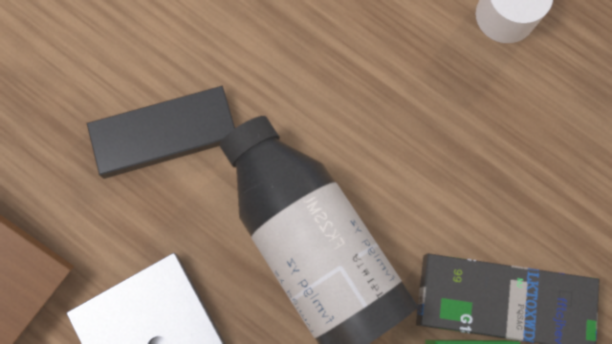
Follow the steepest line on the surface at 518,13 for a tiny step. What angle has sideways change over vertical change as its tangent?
~90°
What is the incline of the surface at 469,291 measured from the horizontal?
~0°
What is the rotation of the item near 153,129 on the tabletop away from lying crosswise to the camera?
~17°
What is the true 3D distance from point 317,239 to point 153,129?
~11.9 centimeters
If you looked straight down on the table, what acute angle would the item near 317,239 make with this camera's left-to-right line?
~57°
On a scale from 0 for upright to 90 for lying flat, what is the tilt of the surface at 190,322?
~90°
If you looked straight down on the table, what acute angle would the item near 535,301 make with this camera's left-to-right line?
~8°
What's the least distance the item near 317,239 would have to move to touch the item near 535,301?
~0.7 centimeters
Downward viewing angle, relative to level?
~78°
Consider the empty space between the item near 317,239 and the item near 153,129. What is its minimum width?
~0.4 centimeters
